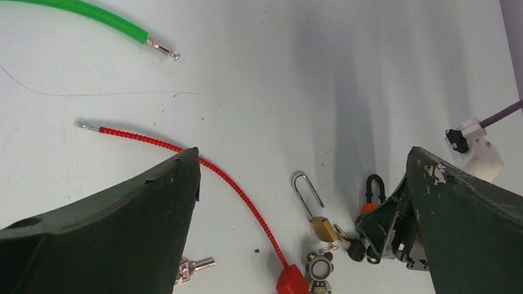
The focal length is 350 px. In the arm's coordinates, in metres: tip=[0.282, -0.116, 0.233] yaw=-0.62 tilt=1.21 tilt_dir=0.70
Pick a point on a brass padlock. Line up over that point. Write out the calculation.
Brass padlock: at (321, 224)
Going straight down, the gripper lands at: (171, 184)
Gap right in the image: about 0.161 m
Gap up in the image: about -0.039 m
Image right, in the arm's axes = (cos(yaw), sin(yaw)) = (cos(-0.62), sin(-0.62)) = (0.814, -0.581)
Image up, in the arm's axes = (-sin(yaw), cos(yaw)) = (0.581, 0.814)
Move = gap right * image right + gap up * image up = 0.161 * (0.814, -0.581) + (-0.039) * (0.581, 0.814) = (0.108, -0.125) m
Target = tip + move = (0.282, -0.116) + (0.108, -0.125) = (0.390, -0.241) m
Length of the move = sqrt(0.108^2 + (-0.125)^2) = 0.165 m
Lined up to begin with (within 0.02 m)? 0.165 >= 0.02, so no
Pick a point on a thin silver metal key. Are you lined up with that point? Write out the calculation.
Thin silver metal key: at (188, 266)
Going straight down, the gripper lands at: (171, 184)
Gap right in the image: about 0.021 m
Gap up in the image: about -0.073 m
Image right, in the arm's axes = (cos(yaw), sin(yaw)) = (cos(-0.62), sin(-0.62)) = (0.814, -0.581)
Image up, in the arm's axes = (-sin(yaw), cos(yaw)) = (0.581, 0.814)
Move = gap right * image right + gap up * image up = 0.021 * (0.814, -0.581) + (-0.073) * (0.581, 0.814) = (-0.025, -0.072) m
Target = tip + move = (0.282, -0.116) + (-0.025, -0.072) = (0.257, -0.188) m
Length of the move = sqrt((-0.025)^2 + (-0.072)^2) = 0.076 m
Lined up (within 0.02 m)? 0.076 >= 0.02, so no
